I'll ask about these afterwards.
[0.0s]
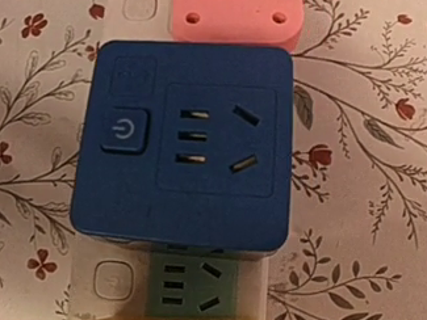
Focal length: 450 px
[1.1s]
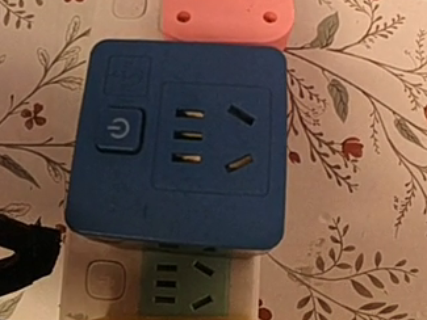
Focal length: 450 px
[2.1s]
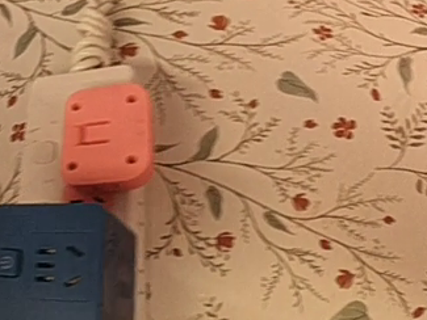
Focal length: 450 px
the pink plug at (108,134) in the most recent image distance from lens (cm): 25.4
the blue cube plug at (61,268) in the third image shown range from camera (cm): 18.4
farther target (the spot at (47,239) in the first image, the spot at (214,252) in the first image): spot at (47,239) in the first image
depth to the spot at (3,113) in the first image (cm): 22.2
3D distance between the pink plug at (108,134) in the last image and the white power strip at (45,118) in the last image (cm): 6.0
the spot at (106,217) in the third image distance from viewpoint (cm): 19.5
